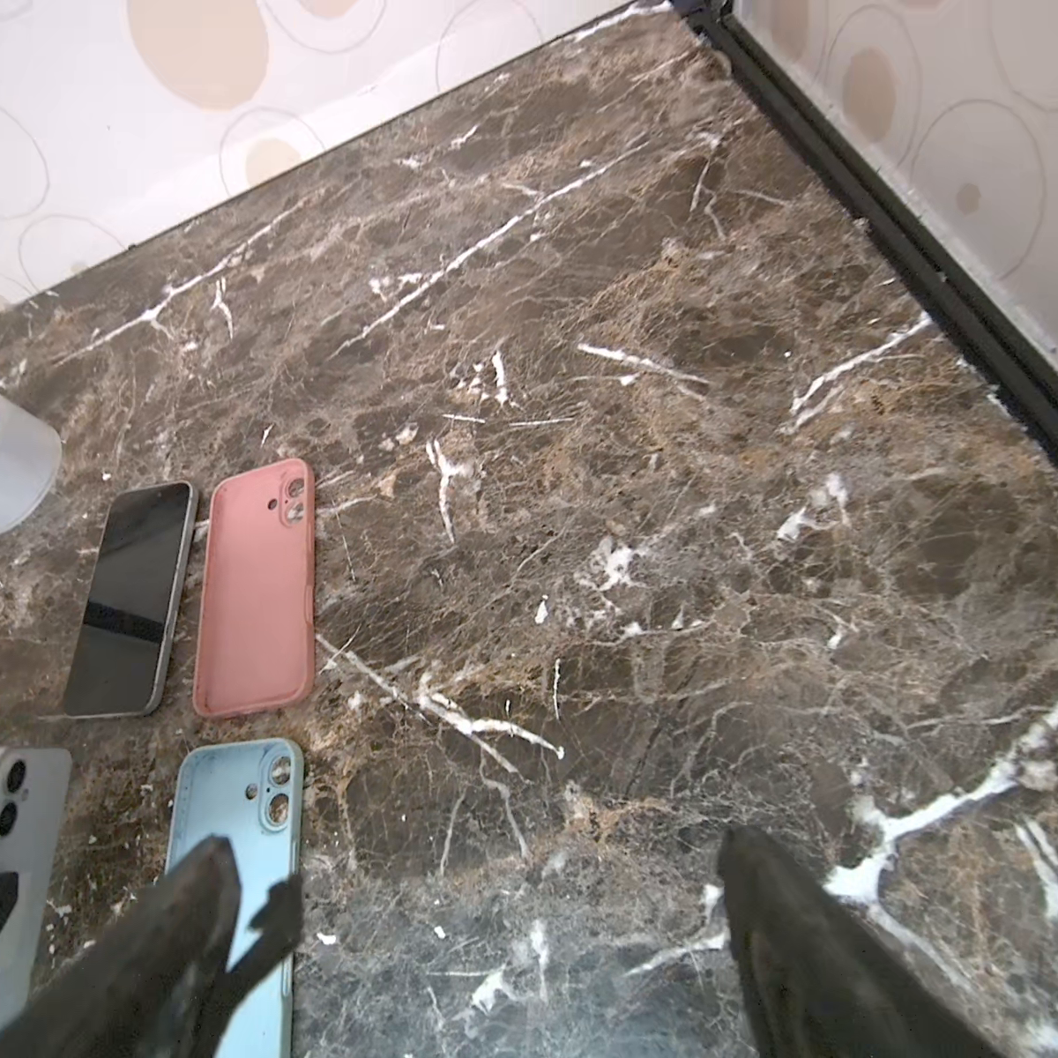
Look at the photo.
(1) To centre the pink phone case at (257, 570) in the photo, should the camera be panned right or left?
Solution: left
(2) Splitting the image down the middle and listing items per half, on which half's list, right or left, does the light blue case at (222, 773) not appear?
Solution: right
